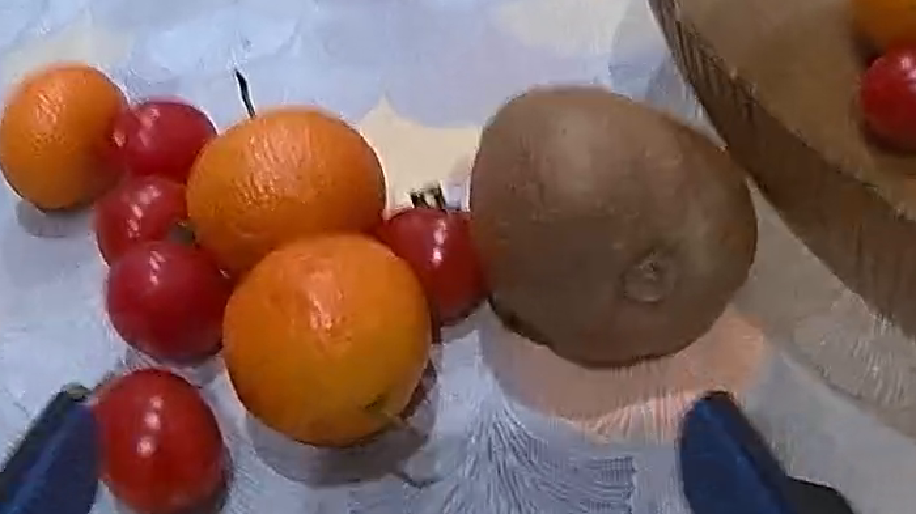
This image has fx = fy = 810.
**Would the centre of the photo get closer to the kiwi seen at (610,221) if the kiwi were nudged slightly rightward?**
no

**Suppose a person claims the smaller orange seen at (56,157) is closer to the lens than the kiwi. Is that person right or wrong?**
wrong

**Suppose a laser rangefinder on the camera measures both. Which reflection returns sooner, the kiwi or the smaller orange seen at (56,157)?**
the kiwi

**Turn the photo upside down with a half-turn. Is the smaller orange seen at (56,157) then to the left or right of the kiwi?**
right

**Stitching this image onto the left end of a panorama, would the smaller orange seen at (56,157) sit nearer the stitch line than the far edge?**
no

